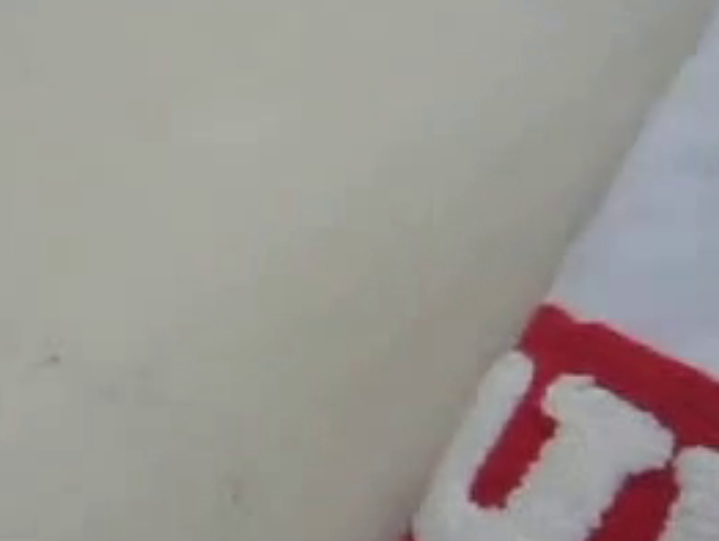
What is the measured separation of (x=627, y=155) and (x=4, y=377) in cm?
15.7

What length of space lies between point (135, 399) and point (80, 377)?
16 millimetres

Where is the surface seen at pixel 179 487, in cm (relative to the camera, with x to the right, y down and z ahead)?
(-4.1, 5.0, 30.7)

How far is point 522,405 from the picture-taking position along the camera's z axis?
0.267 metres

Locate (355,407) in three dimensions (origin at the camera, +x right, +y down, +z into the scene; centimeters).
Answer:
(-0.1, 3.1, 30.4)

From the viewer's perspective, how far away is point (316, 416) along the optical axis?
30.5 centimetres

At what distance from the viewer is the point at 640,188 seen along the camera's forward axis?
0.284 m

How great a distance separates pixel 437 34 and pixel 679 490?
131mm

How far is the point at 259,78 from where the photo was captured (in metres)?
0.339

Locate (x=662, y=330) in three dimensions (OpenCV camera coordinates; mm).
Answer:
(59, 12, 265)

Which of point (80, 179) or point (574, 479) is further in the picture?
point (80, 179)

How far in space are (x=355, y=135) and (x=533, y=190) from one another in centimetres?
4.7

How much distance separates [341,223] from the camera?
1.050 ft

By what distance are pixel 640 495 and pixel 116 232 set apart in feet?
0.488

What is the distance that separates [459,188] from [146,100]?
8.6 centimetres

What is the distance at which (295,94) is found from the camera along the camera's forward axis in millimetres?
335

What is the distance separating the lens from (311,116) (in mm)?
331

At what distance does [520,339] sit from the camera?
29.9cm

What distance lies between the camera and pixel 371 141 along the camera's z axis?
325mm
